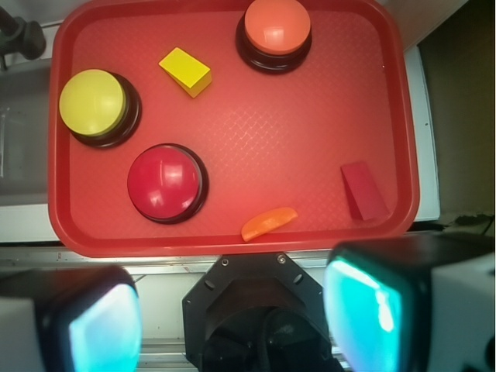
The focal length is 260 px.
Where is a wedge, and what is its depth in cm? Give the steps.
Location: (187, 71)
Edge pixels: (170, 52), (205, 88)
Apparent span = √((205 - 170)² + (88 - 52)²) = 50 px
Real span ≈ 5.9 cm
Distance = focal length × real span / apparent span = 260 × 5.9 / 50 = 30.7 cm
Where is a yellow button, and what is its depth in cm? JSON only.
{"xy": [94, 103], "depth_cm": 26.5}
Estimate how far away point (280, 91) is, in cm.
30.2
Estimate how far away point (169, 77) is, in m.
0.300
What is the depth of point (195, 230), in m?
0.291
